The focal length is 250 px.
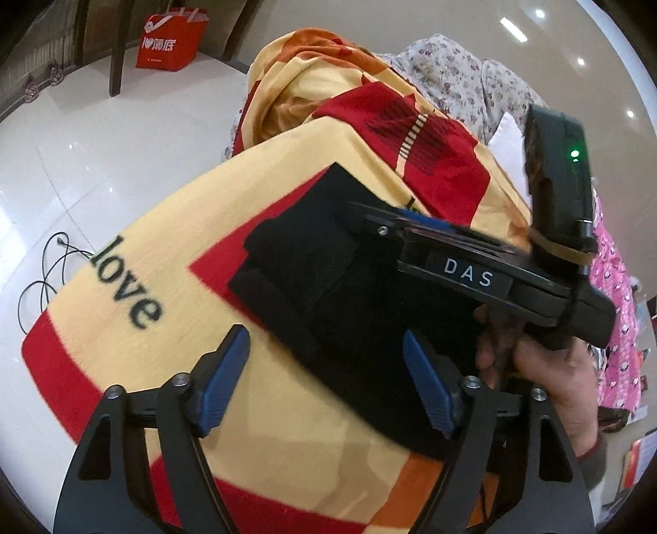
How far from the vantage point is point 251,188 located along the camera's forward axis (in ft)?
0.522

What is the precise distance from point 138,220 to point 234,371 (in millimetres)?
100

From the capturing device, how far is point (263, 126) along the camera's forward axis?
36.9 cm

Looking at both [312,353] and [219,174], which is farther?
[219,174]

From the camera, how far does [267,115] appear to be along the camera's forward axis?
0.353 metres

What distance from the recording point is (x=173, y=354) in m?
0.099

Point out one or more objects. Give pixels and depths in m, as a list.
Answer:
- patterned blanket [288, 173]: 0.181 m

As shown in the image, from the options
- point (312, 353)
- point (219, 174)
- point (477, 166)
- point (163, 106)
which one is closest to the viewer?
point (312, 353)

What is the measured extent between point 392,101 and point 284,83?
17.3cm

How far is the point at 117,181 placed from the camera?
57.9cm

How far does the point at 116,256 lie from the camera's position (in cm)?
10.1

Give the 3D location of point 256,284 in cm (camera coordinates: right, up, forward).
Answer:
(-3.4, -0.8, 12.1)

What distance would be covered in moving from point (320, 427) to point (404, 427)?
55 mm

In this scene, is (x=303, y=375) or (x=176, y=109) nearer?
(x=303, y=375)

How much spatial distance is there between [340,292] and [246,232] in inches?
2.61

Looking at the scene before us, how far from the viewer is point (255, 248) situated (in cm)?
12.5

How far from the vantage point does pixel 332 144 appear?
226 mm

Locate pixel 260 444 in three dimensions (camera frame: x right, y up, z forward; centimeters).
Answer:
(-3.2, -8.6, 10.0)
